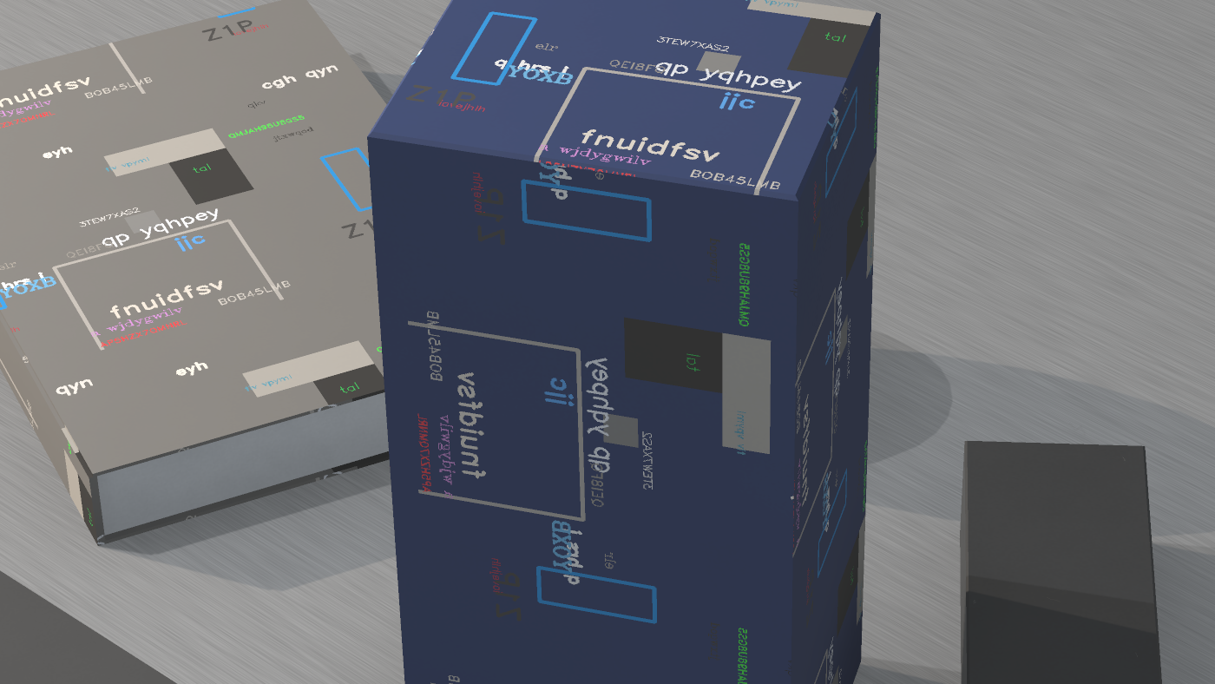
Estimate depth: point x=1153, y=680. Measure in centimeters. -> 80.4
depth from camera for point x=473, y=342
Measure in centimeters. -> 73.9
Could you figure out which of point x=511, y=624 and point x=360, y=164 is farther away? -> point x=360, y=164
what depth is point x=1061, y=636 at
Measure in centimeters. -> 81.7
What's the depth of point x=699, y=289 in this frame (centimeters)? -> 71.5
i need the depth for point x=561, y=535
Measure in centimeters. -> 76.3
